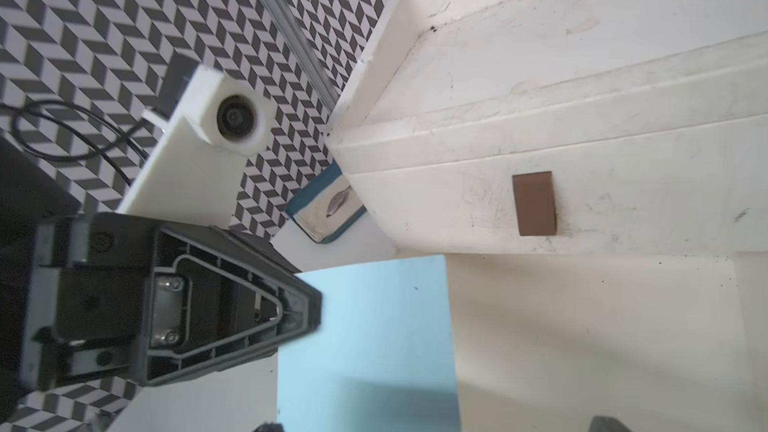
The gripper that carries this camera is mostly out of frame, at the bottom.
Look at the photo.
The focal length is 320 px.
What's the lateral misalignment of the paper at column 367, row 375 relative to the jaws in cm? Positive means left.
Answer: +2.0
how much further does the gripper need to advance to be level with the paper at column 367, row 375
In cm, please.
Answer: 2.9
